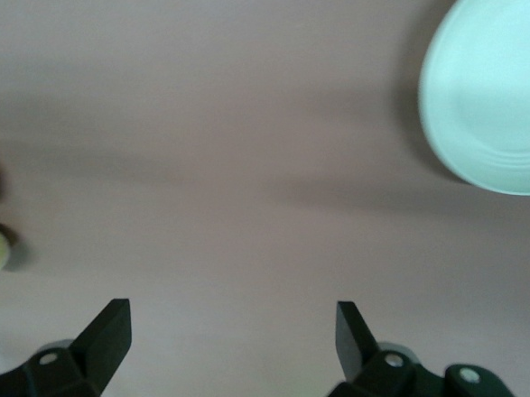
Up/down (gripper camera) from the gripper axis to the green plate at pixel x=497, y=90 = Up.
left or right from the gripper to the green plate at pixel x=497, y=90 = Right.
the green plate at pixel x=497, y=90 along-axis distance ahead of gripper = 17.0 cm.
